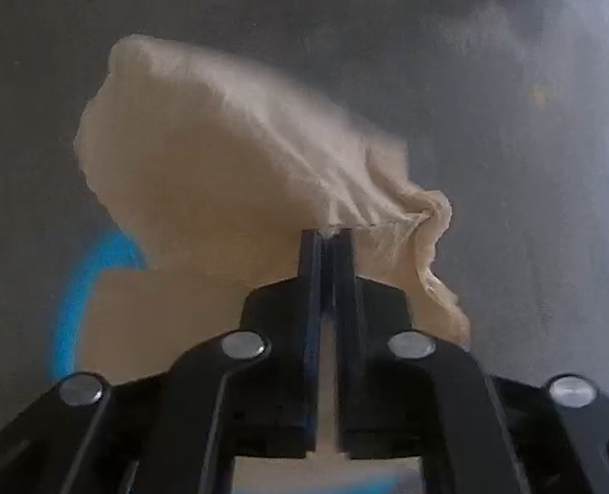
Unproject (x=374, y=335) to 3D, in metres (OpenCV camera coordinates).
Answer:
(0.013, 0.017, 0.095)

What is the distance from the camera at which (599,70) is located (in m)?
0.849

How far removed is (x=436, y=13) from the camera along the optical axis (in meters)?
0.760

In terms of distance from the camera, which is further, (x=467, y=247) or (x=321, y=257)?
(x=467, y=247)

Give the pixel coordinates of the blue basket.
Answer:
(75, 308)

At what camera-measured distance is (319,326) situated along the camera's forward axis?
99 millimetres

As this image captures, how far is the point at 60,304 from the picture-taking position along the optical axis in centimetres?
49.9

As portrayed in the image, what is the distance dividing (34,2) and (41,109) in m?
0.172

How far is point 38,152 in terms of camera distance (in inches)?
20.84

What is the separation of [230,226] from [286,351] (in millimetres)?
65

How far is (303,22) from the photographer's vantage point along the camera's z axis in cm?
67.9

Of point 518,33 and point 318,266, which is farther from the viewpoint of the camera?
point 518,33

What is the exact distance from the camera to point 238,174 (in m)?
0.138

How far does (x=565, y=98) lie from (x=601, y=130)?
93 millimetres

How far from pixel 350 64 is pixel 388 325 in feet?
2.109

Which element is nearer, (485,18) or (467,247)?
(467,247)

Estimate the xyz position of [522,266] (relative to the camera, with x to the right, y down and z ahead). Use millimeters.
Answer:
(297, 37, 669)

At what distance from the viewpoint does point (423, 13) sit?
750 mm
